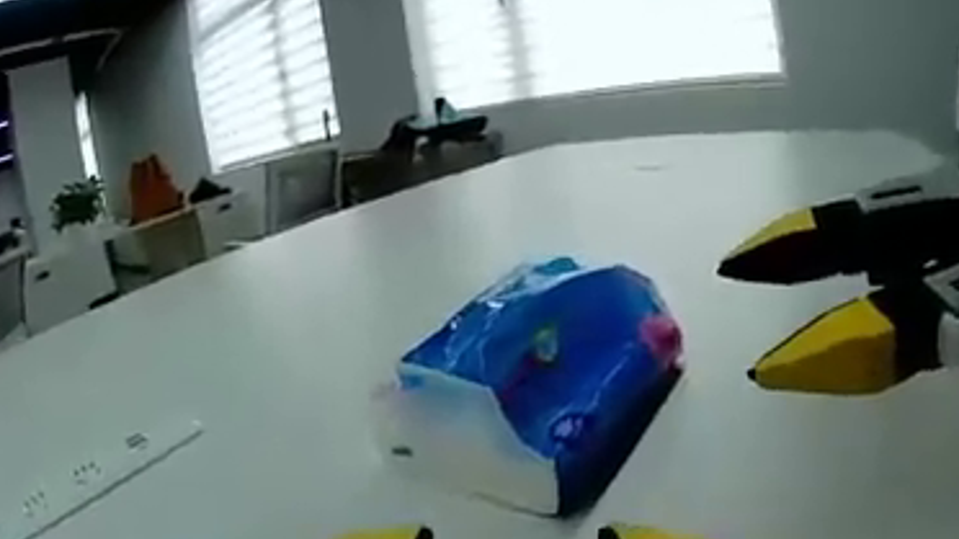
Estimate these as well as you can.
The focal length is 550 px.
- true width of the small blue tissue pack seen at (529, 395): 10 cm
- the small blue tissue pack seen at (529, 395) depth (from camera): 21 cm
